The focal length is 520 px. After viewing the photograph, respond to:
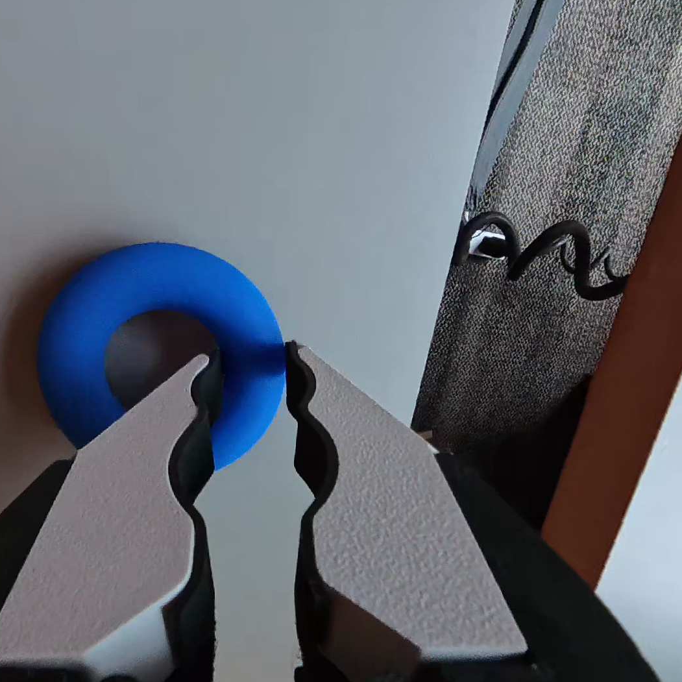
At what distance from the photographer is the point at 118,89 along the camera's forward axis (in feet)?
0.440

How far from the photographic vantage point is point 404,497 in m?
0.087

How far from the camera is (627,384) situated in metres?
0.207

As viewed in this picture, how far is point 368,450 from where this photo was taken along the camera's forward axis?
0.318ft

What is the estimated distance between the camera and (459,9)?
6.33 inches

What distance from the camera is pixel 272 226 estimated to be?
154mm

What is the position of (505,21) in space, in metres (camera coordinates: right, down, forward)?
(0.043, -0.085, 0.166)

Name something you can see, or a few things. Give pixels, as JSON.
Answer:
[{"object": "blue ring", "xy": [151, 279]}]

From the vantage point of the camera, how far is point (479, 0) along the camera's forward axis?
0.162 m

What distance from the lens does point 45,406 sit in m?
0.140

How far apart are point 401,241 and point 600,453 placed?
4.55 inches

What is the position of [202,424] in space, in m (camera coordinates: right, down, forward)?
(-0.028, 0.018, 0.100)
